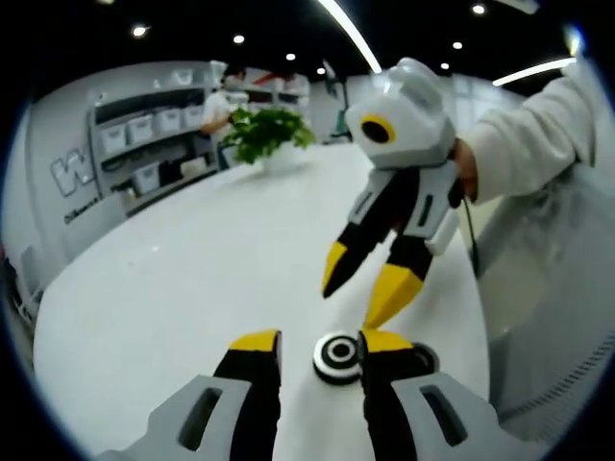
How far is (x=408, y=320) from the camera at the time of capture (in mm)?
166

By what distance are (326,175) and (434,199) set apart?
592 millimetres

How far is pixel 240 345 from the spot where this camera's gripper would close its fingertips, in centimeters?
5.0

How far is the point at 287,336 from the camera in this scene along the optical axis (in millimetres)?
170

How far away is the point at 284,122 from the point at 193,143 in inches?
94.12

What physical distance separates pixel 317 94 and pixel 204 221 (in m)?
5.284

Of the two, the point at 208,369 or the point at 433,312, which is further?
the point at 433,312

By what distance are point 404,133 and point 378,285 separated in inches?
4.15

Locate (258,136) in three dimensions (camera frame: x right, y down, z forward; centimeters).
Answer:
(-20.7, -36.7, 67.3)

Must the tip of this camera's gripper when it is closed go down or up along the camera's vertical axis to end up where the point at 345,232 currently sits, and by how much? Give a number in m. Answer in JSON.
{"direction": "up", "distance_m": 0.061}

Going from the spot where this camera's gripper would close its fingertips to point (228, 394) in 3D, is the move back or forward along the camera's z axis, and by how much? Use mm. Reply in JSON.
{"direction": "back", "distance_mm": 66}

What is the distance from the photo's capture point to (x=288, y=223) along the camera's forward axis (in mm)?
377

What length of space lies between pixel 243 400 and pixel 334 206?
399mm

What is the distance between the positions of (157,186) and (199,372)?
91.98 inches

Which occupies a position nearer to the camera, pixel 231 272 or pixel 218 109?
pixel 231 272

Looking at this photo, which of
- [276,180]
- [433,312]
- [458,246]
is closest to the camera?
[433,312]

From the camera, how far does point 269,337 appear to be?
0.309 feet

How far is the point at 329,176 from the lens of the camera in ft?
2.185

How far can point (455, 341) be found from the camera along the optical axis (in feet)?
0.434

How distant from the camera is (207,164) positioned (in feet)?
7.857

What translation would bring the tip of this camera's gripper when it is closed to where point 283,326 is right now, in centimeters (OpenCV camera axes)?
(-3.3, 2.8, 6.6)

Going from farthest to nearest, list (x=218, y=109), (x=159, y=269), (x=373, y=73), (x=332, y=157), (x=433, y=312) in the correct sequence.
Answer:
(x=373, y=73) → (x=218, y=109) → (x=332, y=157) → (x=159, y=269) → (x=433, y=312)

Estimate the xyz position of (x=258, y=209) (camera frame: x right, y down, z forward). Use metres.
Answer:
(-0.134, -0.062, 0.465)

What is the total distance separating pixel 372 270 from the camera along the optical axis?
0.779 feet

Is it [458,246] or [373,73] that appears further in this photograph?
[373,73]

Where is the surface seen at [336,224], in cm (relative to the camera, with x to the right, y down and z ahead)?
(3.8, -2.0, 35.1)

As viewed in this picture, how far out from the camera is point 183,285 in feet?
0.803
